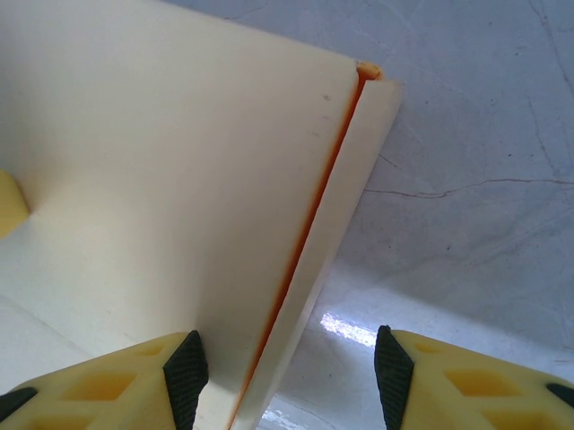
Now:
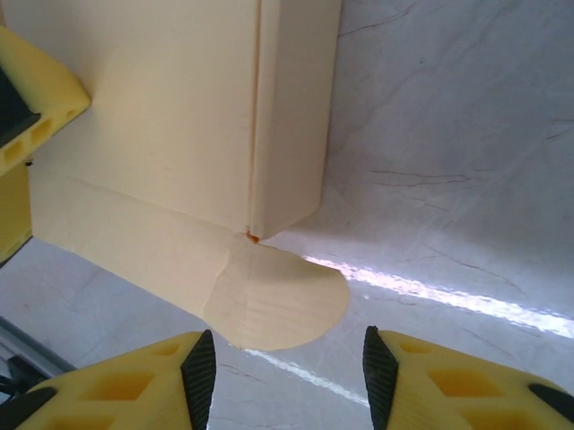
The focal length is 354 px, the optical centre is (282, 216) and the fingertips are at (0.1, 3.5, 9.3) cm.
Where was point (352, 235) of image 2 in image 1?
[333, 388]
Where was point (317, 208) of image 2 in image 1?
[295, 350]
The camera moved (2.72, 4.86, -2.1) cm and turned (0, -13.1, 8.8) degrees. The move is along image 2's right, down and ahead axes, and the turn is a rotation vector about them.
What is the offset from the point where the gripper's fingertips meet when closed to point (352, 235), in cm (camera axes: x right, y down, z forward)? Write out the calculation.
Same point in image 1: (333, 388)
Lens distortion: small
Without the rotation = (333, 388) rotated by (0, 13.1, -8.8) degrees = (448, 383)
Parallax in y = 383 - 235 = 148 px
Pixels from centre = 383 - 216 = 167 px
Depth = (focal length * move down - pixels from centre * move ahead) / parallax = (354 * 4.86 - 167 * (-2.1)) / 148 = (1720.44 - (-350.7)) / 148 = 2071.14 / 148 = 14.0 cm
Right of the camera = (x - centre x) * depth / focal length = (352 - 282) * 14.0 / 354 = 2.8 cm
Down from the camera = (y - centre y) * depth / focal length = (235 - 216) * 14.0 / 354 = 0.8 cm
Offset = (right, down, depth) - fingertips = (2.8, 0.8, 14.0) - (0.1, 3.5, 9.3) = (2.7, -2.7, 4.7) cm
Between the fingers? no
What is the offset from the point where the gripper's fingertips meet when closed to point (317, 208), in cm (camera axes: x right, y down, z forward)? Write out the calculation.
Same point in image 1: (295, 350)
Lens distortion: small
Without the rotation = (295, 350) rotated by (0, 13.1, -8.8) degrees = (400, 346)
Parallax in y = 346 - 208 = 138 px
Pixels from centre = 346 - 216 = 130 px
Depth = (focal length * move down - pixels from centre * move ahead) / parallax = (354 * 4.86 - 130 * (-2.1)) / 138 = (1720.44 - (-273)) / 138 = 1993.44 / 138 = 14.4 cm
Right of the camera = (x - centre x) * depth / focal length = (317 - 282) * 14.4 / 354 = 1.4 cm
Down from the camera = (y - centre y) * depth / focal length = (208 - 216) * 14.4 / 354 = -0.3 cm
Offset = (right, down, depth) - fingertips = (1.4, -0.3, 14.4) - (0.1, 3.5, 9.3) = (1.3, -3.8, 5.1) cm
Between the fingers? no
